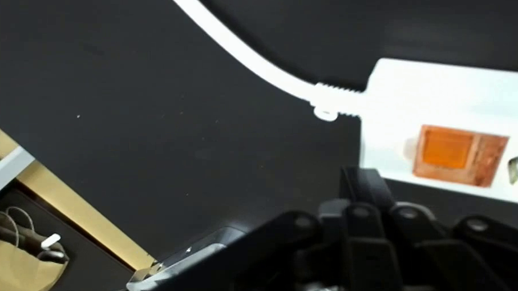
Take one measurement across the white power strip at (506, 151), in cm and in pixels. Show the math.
Physical size ≈ 6.1 cm
Edge pixels: (501, 199), (515, 72)
Size in the image = √((515 - 501)² + (199 - 72)²) = 128 px
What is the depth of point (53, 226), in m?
1.125
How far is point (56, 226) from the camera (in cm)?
112.3
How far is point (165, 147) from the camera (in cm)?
32.2
